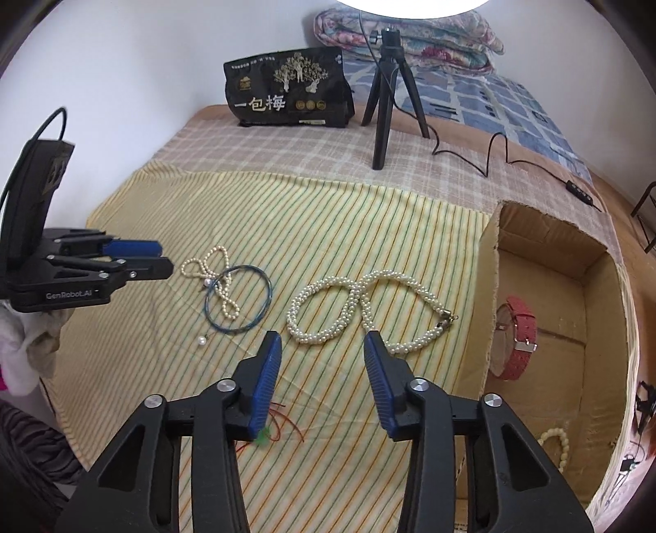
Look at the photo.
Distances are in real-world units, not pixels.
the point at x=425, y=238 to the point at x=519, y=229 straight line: 10.2 cm
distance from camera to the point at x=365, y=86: 51.4 cm
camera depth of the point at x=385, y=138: 29.8 cm
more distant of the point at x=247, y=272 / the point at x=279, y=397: the point at x=247, y=272
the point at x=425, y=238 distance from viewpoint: 23.9 cm
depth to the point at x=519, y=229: 19.1 cm
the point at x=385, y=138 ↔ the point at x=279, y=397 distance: 32.5 cm
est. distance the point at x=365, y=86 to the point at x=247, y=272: 57.9 cm
